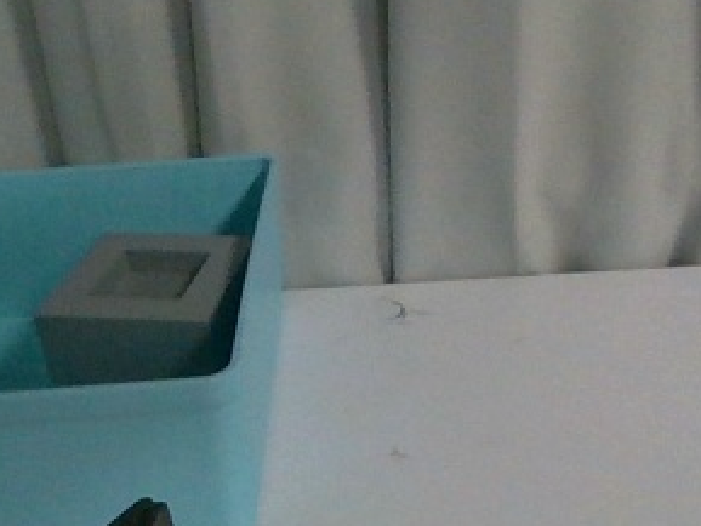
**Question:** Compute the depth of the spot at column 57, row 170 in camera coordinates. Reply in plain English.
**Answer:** The distance between the lens and the spot at column 57, row 170 is 0.610 meters.

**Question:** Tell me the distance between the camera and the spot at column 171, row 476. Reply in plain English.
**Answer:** Along the camera's viewing axis, the spot at column 171, row 476 is 0.433 meters out.

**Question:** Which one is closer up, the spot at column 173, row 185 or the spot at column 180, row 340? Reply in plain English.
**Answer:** Of the spot at column 180, row 340 and the spot at column 173, row 185, the one nearer the lens is the spot at column 180, row 340.

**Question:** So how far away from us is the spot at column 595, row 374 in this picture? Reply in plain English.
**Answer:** The camera sees the spot at column 595, row 374 at a depth of 0.555 meters.

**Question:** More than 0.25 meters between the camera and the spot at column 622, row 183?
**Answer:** Yes

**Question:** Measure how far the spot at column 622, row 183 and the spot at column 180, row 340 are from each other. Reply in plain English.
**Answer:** In the real scene, the spot at column 622, row 183 and the spot at column 180, row 340 are separated by 0.307 meters, point to point.

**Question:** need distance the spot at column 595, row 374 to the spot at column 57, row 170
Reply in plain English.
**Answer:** The spot at column 57, row 170 lies at a distance from the spot at column 595, row 374 of about 0.348 meters.

